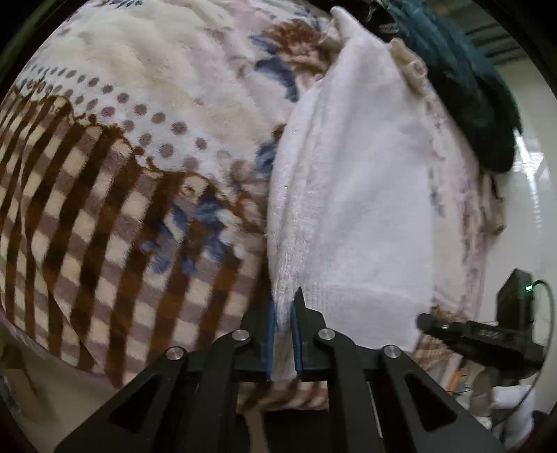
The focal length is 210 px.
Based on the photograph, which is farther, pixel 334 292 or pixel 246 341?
pixel 334 292

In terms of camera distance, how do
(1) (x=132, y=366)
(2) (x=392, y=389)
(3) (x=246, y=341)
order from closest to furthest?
(2) (x=392, y=389), (3) (x=246, y=341), (1) (x=132, y=366)

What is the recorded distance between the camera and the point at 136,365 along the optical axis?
4.42 inches

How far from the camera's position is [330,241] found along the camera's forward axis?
0.575 ft

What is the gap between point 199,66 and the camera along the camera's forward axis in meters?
0.138

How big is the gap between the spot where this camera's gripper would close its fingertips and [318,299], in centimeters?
4.5

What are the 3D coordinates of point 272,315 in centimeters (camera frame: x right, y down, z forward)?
(-0.3, 3.6, 9.2)

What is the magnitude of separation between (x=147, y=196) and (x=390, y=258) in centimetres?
23.9

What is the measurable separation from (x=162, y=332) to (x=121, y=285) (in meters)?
0.045

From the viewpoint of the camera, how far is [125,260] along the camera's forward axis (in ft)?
0.382

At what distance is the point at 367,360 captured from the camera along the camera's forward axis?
6.7 cm

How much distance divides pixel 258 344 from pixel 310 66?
0.931ft

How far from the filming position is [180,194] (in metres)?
0.138

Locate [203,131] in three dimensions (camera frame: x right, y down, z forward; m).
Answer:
(-0.059, -0.082, 0.145)

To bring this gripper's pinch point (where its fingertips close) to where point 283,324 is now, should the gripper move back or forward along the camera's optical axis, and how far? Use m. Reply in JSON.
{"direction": "back", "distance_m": 0.031}

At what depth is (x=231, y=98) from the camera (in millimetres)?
155

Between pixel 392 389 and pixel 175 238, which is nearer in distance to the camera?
pixel 392 389

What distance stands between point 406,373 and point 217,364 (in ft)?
0.215

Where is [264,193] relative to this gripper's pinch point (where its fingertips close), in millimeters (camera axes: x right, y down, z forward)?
(-12, -69, 39)

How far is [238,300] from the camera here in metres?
0.156

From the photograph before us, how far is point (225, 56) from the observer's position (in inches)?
5.84

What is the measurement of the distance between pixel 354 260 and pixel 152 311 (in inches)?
6.83

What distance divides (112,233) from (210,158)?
9.1 centimetres

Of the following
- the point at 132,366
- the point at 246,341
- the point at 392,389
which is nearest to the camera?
the point at 392,389

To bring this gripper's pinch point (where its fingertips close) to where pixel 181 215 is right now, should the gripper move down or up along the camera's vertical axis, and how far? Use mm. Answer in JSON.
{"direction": "up", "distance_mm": 49}

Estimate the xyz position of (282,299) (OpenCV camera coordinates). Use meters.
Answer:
(0.001, 0.032, 0.104)

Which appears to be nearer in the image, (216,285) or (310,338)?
(310,338)
